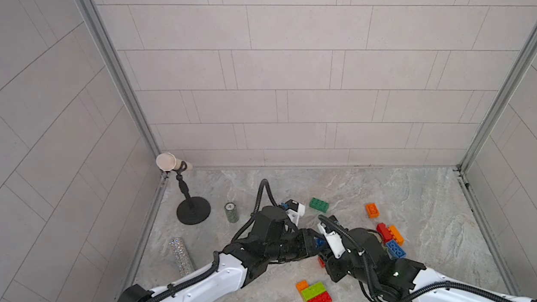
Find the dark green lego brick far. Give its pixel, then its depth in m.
(318, 204), 1.087 m
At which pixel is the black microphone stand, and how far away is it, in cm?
(193, 210), 106.6 cm
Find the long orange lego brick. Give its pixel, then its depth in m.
(397, 234), 1.004 m
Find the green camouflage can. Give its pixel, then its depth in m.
(231, 208), 1.007 m
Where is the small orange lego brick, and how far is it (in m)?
(373, 212), 1.064 m
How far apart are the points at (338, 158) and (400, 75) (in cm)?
37.5
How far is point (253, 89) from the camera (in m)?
1.002
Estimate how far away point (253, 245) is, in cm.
66.3
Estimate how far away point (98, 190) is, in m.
0.877
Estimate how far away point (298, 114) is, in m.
1.081
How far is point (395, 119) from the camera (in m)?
1.088
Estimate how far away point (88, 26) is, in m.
0.816
